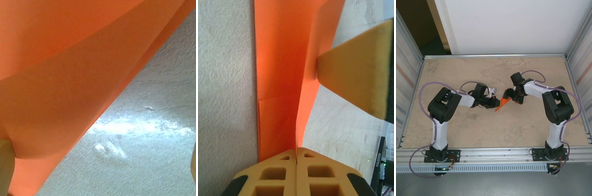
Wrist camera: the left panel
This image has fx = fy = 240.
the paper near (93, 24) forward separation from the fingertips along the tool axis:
0.5 inches
